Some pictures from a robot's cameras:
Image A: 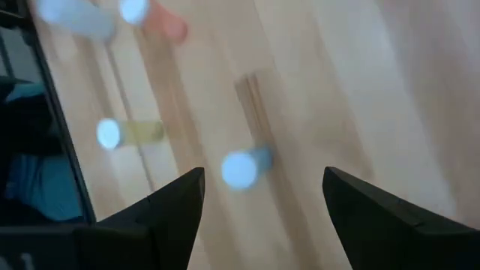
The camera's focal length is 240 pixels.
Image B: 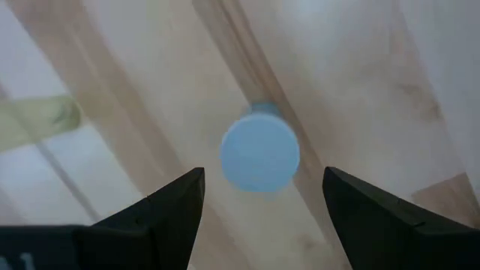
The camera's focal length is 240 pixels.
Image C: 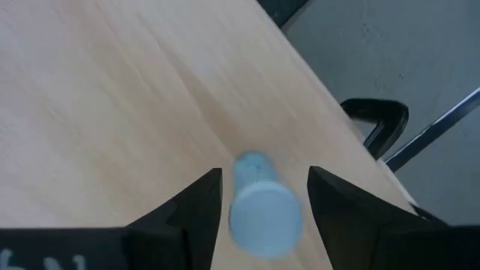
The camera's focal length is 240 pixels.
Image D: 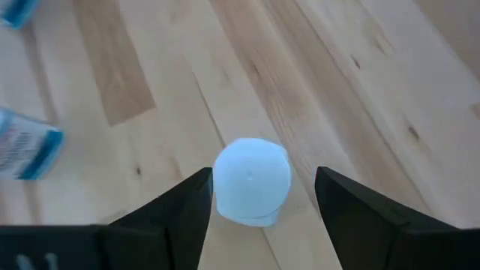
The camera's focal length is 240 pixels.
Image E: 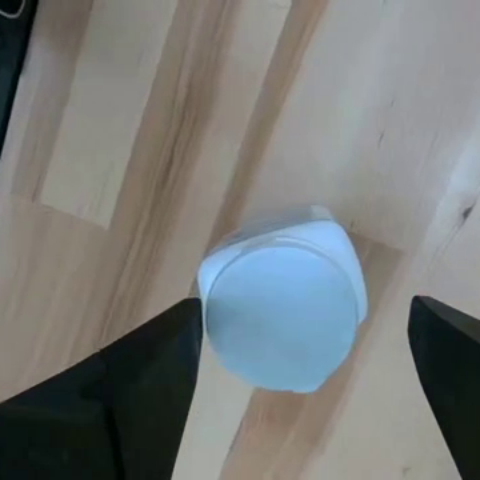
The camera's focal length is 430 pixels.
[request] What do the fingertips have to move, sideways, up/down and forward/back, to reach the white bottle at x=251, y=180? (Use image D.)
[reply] Left by 6 millimetres, down by 5 millimetres, forward by 6 millimetres.
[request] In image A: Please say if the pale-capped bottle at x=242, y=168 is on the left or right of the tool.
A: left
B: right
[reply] A
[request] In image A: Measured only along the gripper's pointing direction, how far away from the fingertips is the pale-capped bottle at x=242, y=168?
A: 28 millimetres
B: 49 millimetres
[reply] B
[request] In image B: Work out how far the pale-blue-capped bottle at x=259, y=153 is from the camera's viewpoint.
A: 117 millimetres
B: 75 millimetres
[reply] B
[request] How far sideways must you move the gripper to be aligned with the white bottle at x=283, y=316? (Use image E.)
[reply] Left by 7 millimetres.
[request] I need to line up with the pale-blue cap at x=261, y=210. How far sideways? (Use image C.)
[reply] Left by 4 millimetres.
